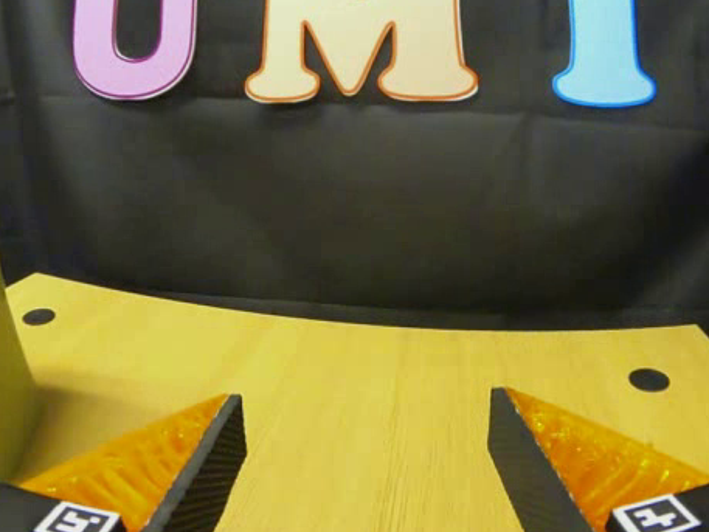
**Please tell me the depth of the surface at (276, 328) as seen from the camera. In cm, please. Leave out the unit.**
68.6

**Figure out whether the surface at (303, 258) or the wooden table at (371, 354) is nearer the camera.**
wooden table at (371, 354)

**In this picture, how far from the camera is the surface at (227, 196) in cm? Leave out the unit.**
82.0

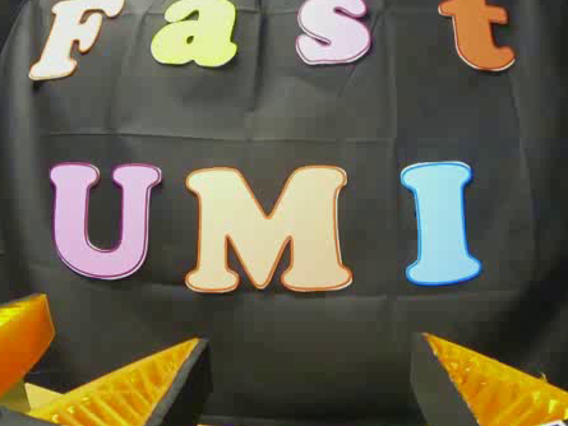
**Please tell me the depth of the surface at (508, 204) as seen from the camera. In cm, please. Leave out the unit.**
87.3

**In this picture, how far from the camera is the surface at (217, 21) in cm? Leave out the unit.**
100.1

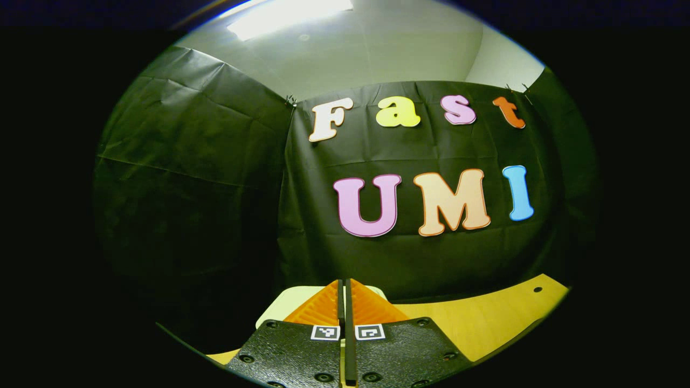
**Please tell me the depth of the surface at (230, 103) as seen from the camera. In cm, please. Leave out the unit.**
52.8

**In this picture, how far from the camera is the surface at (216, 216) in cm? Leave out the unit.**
50.1

